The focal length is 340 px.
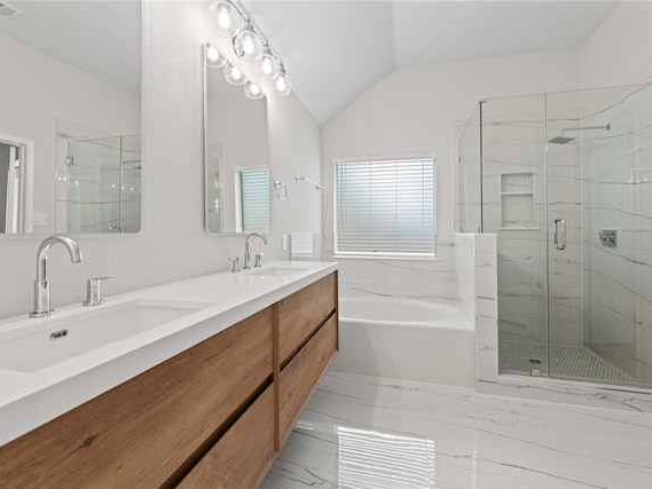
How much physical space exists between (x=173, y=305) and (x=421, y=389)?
1830 millimetres

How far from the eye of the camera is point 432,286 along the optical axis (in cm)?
320

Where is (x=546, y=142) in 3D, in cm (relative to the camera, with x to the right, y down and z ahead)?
(163, -76, 248)

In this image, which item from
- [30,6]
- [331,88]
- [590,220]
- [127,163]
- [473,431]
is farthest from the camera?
[331,88]

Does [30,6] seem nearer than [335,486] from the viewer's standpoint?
Yes

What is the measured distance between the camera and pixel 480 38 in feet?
9.30

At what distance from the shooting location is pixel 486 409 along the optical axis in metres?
2.00

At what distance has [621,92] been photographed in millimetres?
2268

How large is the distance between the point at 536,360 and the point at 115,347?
2.47 m

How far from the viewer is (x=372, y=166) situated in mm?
3486

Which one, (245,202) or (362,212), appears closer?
(245,202)

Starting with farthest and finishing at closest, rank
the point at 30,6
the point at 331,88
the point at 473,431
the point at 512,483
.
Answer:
the point at 331,88 → the point at 473,431 → the point at 512,483 → the point at 30,6

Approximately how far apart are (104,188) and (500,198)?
2.51 metres

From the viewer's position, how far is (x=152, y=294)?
1092 mm

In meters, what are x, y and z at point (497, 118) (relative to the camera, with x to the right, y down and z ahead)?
(1.33, -0.98, 2.61)

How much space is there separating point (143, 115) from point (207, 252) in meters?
0.64

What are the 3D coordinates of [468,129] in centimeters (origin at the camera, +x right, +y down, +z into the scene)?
(125, -101, 297)

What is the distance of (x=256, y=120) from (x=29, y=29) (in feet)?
4.22

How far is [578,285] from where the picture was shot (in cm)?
244

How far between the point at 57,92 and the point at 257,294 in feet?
2.50

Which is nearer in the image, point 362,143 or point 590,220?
point 590,220

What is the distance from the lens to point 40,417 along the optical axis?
436 millimetres

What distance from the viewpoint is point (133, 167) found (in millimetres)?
1203
